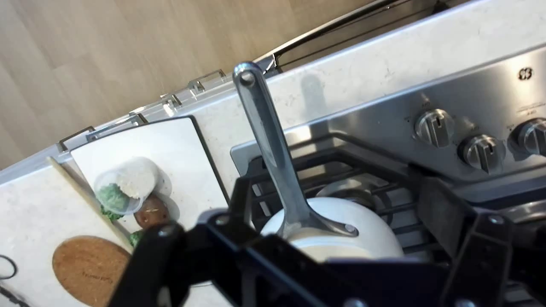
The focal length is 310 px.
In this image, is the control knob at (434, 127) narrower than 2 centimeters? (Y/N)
N
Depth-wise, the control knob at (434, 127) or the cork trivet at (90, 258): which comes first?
the control knob
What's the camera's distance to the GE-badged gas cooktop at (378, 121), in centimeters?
40.4 centimeters
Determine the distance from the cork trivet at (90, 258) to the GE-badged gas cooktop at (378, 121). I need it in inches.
21.8 inches
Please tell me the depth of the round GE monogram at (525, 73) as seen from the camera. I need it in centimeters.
35.9 centimeters
